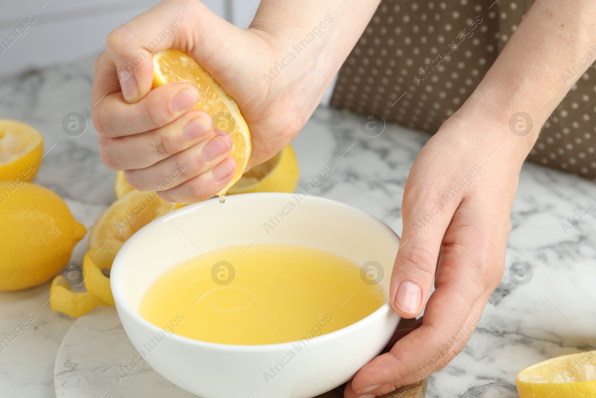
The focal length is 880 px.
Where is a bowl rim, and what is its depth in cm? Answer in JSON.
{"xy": [238, 347], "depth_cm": 43.7}
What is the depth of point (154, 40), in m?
0.47
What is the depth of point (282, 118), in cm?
60.2
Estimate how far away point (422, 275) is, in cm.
48.2
